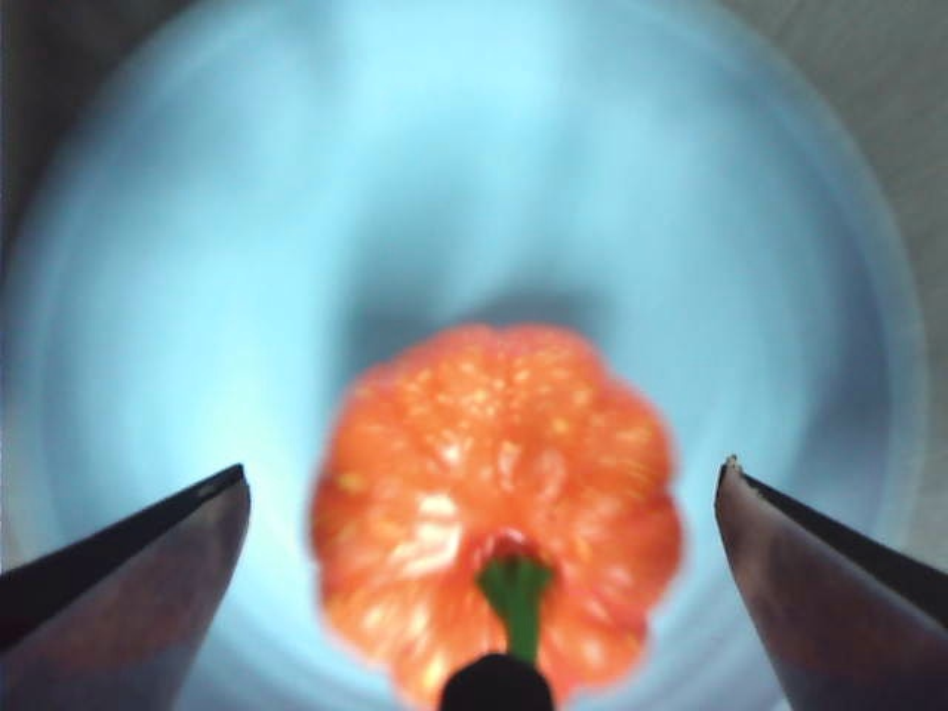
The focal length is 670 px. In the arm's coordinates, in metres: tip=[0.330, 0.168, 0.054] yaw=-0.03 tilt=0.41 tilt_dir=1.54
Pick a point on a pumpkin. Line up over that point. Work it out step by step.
Pumpkin: pixel (496, 505)
Where the gripper would land: (485, 482)
Offset right in the picture: about 0.003 m
Offset up in the picture: about -0.004 m
Picture right, in the arm's axes = (cos(yaw), sin(yaw)) = (cos(-0.03), sin(-0.03)) = (1.000, -0.030)
Picture up, in the arm's axes = (-sin(yaw), cos(yaw)) = (0.030, 1.000)
Move = offset right * picture right + offset up * picture up = 0.003 * (1.000, -0.030) + (-0.004) * (0.030, 1.000) = (0.003, -0.004) m
Target = tip + move = (0.330, 0.168) + (0.003, -0.004) = (0.333, 0.164) m
Distance to move = sqrt(0.003^2 + (-0.004)^2) = 0.005 m
Lined up before the move (within 0.02 m)? 0.005 < 0.02, so yes
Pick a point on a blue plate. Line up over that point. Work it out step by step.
Blue plate: pixel (445, 193)
Where the gripper would land: (485, 482)
Offset right in the picture: about -0.011 m
Offset up in the picture: about 0.071 m
Picture right, in the arm's axes = (cos(yaw), sin(yaw)) = (cos(-0.03), sin(-0.03)) = (1.000, -0.030)
Picture up, in the arm's axes = (-sin(yaw), cos(yaw)) = (0.030, 1.000)
Move = offset right * picture right + offset up * picture up = -0.011 * (1.000, -0.030) + 0.071 * (0.030, 1.000) = (-0.009, 0.071) m
Target = tip + move = (0.330, 0.168) + (-0.009, 0.071) = (0.321, 0.239) m
Distance to move = sqrt((-0.009)^2 + 0.071^2) = 0.072 m
Lined up before the move (within 0.02 m)? 0.072 >= 0.02, so no
